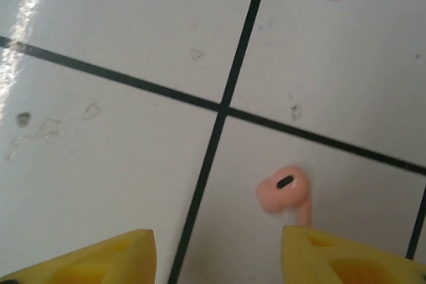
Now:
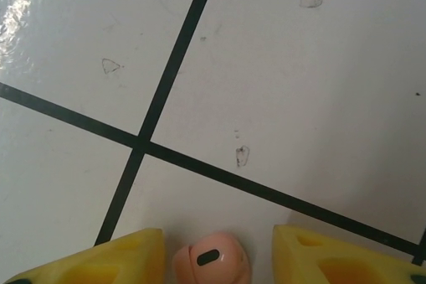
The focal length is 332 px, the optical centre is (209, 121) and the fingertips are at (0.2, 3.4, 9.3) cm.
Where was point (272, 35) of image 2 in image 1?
[308, 22]
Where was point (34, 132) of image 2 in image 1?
[145, 106]
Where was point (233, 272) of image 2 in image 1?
[302, 193]
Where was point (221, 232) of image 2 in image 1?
[289, 166]
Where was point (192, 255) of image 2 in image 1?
[271, 184]
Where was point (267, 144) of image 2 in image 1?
[313, 102]
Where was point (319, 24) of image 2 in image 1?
[341, 11]
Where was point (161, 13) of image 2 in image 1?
[229, 13]
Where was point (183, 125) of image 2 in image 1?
[252, 92]
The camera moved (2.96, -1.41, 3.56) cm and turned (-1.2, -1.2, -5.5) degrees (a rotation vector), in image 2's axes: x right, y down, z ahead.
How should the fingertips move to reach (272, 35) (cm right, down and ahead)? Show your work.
In image 1: (308, 22)
Lens distortion: small
Corrected for the turn = (308, 22) rotated by (1.2, 1.2, 5.5) degrees = (326, 24)
Shift in x = 326 - 272 = 54 px
Pixels from centre = 326 - 209 = 117 px
Depth = (focal length * move right - pixels from centre * move ahead) / shift = (332 * 2.96 - 117 * 3.56) / 54 = (982.72 - 416.52) / 54 = 566.2 / 54 = 10.5 cm
Right of the camera = (x - centre x) * depth / focal length = (272 - 209) * 10.5 / 332 = 2.0 cm
Down from the camera = (y - centre y) * depth / focal length = (35 - 121) * 10.5 / 332 = -2.7 cm
Offset = (right, down, depth) - fingertips = (2.0, -2.7, 10.5) - (0.2, 3.4, 9.3) = (1.8, -6.1, 1.2) cm
Would the fingertips close on that exact spot? no
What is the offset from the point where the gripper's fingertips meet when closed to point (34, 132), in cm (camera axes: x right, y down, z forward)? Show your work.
In image 1: (145, 106)
Lens distortion: small
Corrected for the turn = (145, 106) rotated by (1.2, 1.2, 5.5) degrees = (154, 93)
Shift in x = 154 - 34 = 120 px
Pixels from centre = 154 - 209 = -55 px
Depth = (focal length * move right - pixels from centre * move ahead) / shift = (332 * 2.96 - (-55) * 3.56) / 120 = (982.72 - (-195.8)) / 120 = 1178.52 / 120 = 9.8 cm
Right of the camera = (x - centre x) * depth / focal length = (34 - 209) * 9.8 / 332 = -5.2 cm
Down from the camera = (y - centre y) * depth / focal length = (132 - 121) * 9.8 / 332 = 0.3 cm
Offset = (right, down, depth) - fingertips = (-5.2, 0.3, 9.8) - (0.2, 3.4, 9.3) = (-5.4, -3.1, 0.5) cm
Would the fingertips close on that exact spot? no
